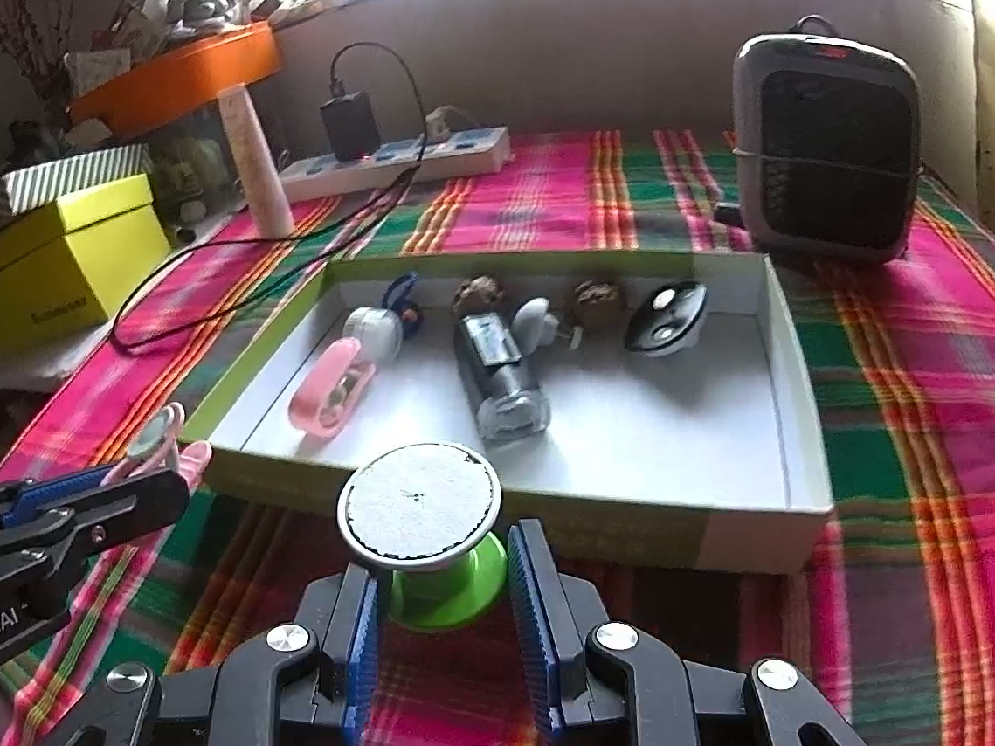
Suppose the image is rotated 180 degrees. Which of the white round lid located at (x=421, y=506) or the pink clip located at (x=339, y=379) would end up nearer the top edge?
the white round lid
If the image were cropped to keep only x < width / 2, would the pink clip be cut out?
no
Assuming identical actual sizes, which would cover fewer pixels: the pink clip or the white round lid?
the pink clip
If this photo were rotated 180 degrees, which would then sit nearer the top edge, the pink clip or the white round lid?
the white round lid
